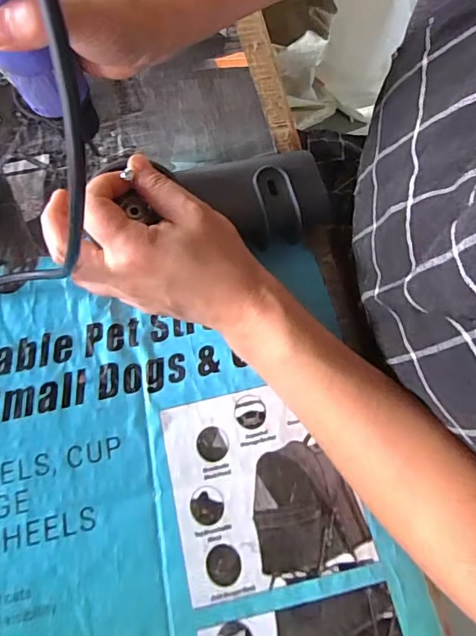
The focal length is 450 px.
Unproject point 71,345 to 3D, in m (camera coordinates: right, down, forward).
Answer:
(-0.113, 0.014, 0.303)

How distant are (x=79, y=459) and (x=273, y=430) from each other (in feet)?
0.388

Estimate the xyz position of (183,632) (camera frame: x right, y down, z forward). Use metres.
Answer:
(-0.033, 0.157, 0.283)

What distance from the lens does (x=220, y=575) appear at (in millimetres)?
288

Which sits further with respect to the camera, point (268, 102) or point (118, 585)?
point (268, 102)

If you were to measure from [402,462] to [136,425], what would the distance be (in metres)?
0.152

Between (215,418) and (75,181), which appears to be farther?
(215,418)

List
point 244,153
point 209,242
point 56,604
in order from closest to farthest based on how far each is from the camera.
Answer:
1. point 209,242
2. point 56,604
3. point 244,153

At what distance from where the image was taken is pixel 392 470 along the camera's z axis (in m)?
0.244

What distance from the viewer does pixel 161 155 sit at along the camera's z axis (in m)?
0.338

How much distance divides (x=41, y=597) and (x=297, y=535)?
5.61 inches

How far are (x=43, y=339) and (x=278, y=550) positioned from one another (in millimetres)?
187

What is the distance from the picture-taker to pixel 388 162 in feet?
0.752

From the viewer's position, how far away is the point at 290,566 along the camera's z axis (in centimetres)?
29.0

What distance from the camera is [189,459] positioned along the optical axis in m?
0.297

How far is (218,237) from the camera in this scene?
256 mm

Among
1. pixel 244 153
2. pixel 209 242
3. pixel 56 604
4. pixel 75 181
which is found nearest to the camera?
pixel 75 181

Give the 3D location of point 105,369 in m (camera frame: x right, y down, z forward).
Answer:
(-0.089, 0.029, 0.303)

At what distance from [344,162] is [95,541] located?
40.9 centimetres

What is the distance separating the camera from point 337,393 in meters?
0.251

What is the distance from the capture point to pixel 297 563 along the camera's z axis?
291 mm

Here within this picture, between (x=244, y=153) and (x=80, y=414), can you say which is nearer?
(x=80, y=414)

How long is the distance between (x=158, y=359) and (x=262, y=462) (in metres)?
0.088
